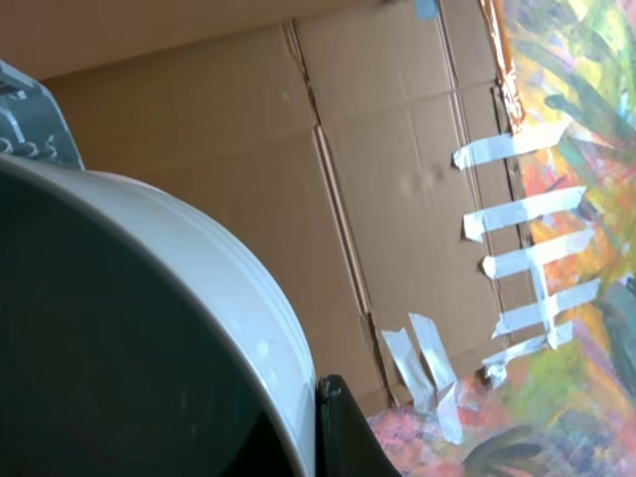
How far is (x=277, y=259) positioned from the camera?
80.8 centimetres

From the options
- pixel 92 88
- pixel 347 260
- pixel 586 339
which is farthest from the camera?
pixel 586 339

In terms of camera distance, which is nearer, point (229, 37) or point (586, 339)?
point (229, 37)

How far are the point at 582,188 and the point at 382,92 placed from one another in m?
0.536

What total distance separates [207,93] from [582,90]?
814mm

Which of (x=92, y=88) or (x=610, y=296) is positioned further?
(x=610, y=296)

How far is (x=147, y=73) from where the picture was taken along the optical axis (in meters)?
0.710

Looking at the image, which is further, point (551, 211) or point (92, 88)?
point (551, 211)

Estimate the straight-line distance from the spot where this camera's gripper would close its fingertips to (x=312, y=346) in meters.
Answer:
0.771

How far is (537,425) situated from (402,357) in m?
0.421

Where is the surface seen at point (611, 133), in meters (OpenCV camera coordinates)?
(0.677, -0.243, 0.994)

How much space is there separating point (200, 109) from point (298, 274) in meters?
0.347

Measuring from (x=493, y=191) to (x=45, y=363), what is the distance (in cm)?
93.0

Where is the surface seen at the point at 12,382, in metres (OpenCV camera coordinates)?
(-0.092, 0.043, 0.127)

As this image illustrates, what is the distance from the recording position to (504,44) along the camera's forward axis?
2.932ft

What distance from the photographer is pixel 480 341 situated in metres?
0.953

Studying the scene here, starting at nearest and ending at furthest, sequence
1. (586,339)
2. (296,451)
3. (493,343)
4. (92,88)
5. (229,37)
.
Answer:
(296,451), (92,88), (229,37), (493,343), (586,339)

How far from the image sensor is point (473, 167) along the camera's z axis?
0.905 m

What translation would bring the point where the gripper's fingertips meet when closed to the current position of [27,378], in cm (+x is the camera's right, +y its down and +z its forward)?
(-8.5, 0.8, 3.2)

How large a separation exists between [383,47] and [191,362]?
82.4cm

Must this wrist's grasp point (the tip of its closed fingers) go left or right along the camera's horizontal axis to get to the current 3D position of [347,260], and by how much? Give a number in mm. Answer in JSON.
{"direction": "right", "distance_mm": 60}

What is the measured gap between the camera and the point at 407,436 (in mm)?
930

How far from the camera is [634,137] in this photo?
39.85 inches

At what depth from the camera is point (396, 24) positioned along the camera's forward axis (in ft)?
2.706

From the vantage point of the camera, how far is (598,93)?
97.2 centimetres

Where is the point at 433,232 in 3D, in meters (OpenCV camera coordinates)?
(0.239, -0.012, 0.894)

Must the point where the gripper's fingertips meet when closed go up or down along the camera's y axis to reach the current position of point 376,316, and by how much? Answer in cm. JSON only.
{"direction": "down", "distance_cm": 12.3}
